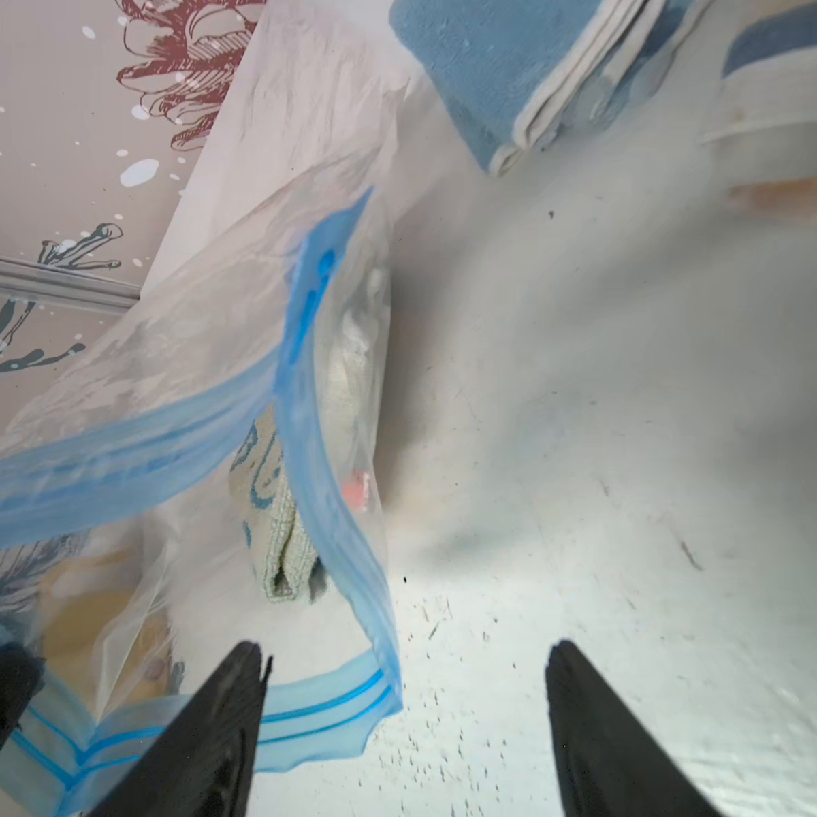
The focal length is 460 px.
Q: Is the towel located at (x=509, y=58) further left than the gripper is?
(A) No
(B) Yes
A: A
Q: How far forward until the jaws are level with the towel located at (x=509, y=58)?
(A) 14.2 cm
(B) 7.3 cm
A: A
Q: Measure how far the towel located at (x=509, y=58) sits above or below the gripper's centerline in the wrist view.
(A) 11.9 cm up
(B) 11.9 cm down
A: A
